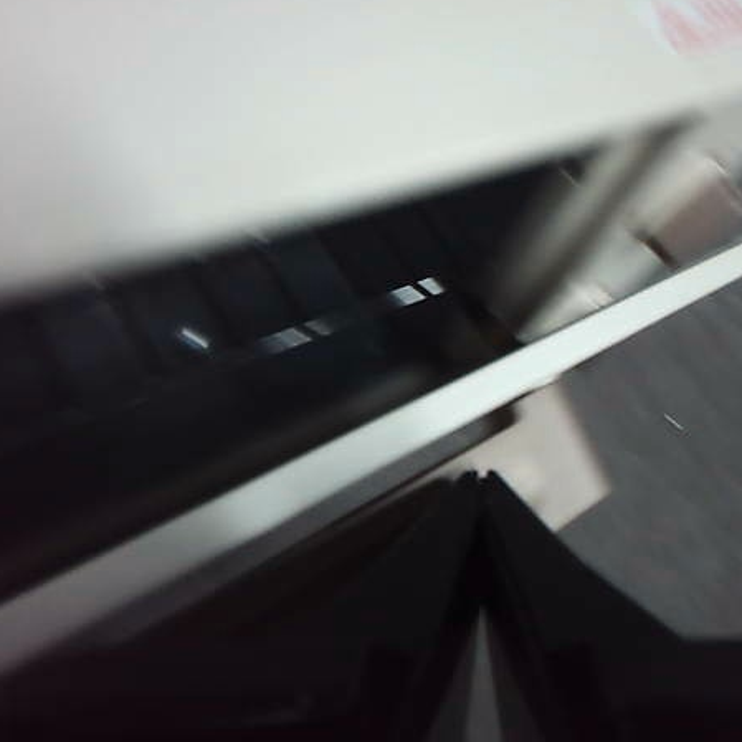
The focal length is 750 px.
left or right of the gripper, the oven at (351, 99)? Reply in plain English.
The oven at (351, 99) is positioned to the gripper's left.
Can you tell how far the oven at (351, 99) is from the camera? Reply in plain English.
The distance from the camera to the oven at (351, 99) comes out to 13.8 cm.
